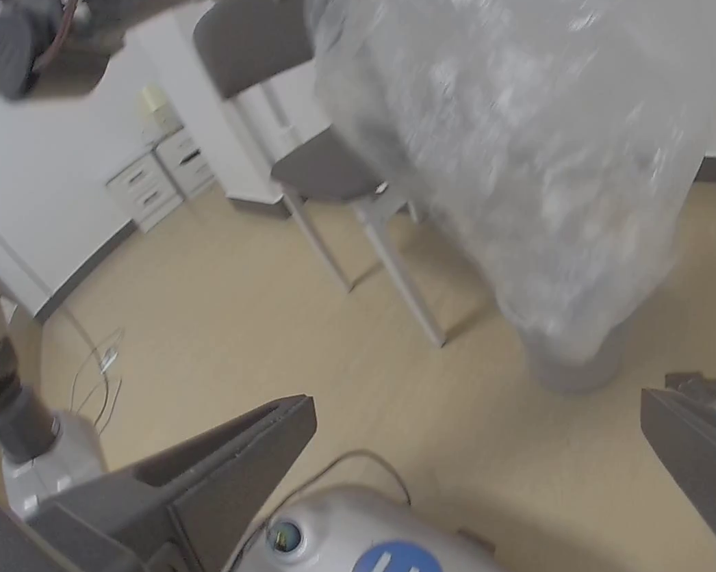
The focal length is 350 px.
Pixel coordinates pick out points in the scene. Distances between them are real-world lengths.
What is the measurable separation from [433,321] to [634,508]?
50.6 cm

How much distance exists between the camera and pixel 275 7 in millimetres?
656

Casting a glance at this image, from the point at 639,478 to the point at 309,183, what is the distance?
737 mm

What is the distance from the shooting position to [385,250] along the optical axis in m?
0.60

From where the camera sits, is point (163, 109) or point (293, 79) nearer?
point (293, 79)

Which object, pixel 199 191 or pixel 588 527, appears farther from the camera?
pixel 199 191

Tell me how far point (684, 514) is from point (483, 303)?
1.940 ft

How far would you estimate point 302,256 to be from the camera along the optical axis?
1.32 m

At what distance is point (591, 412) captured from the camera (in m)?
0.52

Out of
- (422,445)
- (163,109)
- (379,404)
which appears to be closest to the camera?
(422,445)

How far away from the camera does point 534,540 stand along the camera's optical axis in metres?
0.45

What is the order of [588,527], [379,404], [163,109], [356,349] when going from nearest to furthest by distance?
[588,527] < [379,404] < [356,349] < [163,109]

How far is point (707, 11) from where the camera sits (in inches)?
14.35

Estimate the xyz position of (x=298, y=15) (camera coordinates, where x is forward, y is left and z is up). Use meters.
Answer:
(0.685, 0.177, 0.597)

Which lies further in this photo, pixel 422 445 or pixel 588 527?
pixel 422 445

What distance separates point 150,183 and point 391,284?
2.24 meters

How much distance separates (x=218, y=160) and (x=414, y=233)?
109.4 centimetres

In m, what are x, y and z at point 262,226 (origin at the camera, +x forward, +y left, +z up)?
(1.671, 0.449, 0.262)

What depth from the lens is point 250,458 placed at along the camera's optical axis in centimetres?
8.0

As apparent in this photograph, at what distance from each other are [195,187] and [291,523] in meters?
2.61

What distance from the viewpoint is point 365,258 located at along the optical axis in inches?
44.87

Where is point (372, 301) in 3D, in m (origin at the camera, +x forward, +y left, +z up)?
(0.997, -0.038, -0.042)

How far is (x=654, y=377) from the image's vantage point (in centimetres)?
48.9
